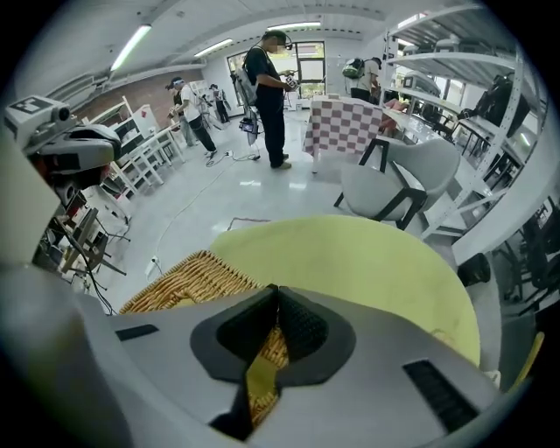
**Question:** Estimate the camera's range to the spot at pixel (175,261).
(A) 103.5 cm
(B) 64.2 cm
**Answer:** A

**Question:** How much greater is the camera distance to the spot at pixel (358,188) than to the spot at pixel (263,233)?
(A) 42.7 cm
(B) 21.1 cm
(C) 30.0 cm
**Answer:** A

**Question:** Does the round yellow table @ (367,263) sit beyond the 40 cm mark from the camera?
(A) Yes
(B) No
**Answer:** B

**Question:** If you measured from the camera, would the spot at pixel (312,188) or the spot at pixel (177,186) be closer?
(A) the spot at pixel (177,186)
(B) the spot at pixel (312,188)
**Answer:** B

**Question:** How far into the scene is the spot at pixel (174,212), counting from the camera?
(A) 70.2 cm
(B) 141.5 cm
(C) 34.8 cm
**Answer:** B

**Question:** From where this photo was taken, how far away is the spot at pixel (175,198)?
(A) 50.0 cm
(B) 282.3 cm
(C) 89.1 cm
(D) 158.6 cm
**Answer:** D

